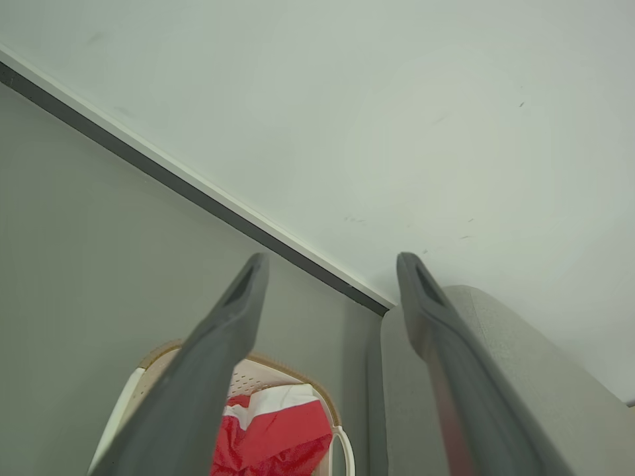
Order pixel (435, 307) and pixel (276, 118) by distance to the camera: which is closest? pixel (435, 307)
Need depth of pixel (123, 50) from the camera. Use centimeters. Leave out the unit. 52.4
In this picture, how far from the camera is pixel (435, 102)? Use centimeters. Leave out the unit. 54.3
Say whether pixel (437, 32) sits closer to the lens than pixel (563, 270) does. yes
What's the distance to pixel (588, 38) from the camera position? Use centimeters. Leave out the unit. 46.5
